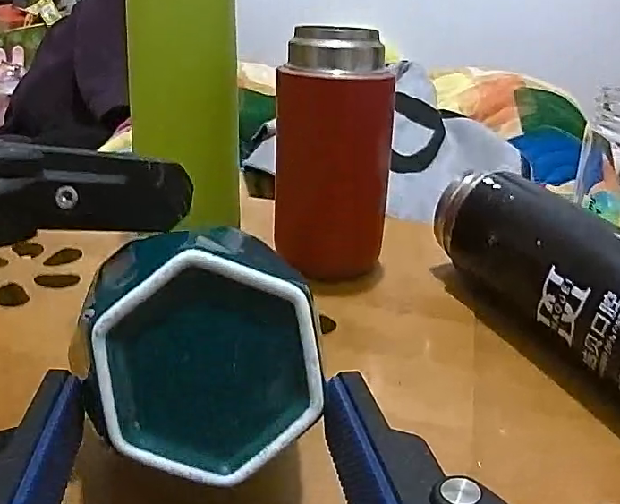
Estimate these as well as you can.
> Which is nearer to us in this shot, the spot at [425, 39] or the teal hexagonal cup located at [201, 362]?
The teal hexagonal cup located at [201, 362].
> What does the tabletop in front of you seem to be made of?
It seems to be made of wood, or something with a wood-like finish.
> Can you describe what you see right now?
I see a dark green cup with a white six-sided rim between my gripper's fingers, with several bottles and flasks on a table behind it and colourful fabric in the background.
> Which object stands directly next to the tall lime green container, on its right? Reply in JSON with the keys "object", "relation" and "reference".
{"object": "red flask", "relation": "next to, on the right", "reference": "tall lime green container"}
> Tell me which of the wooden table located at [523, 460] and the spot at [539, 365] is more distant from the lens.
The spot at [539, 365].
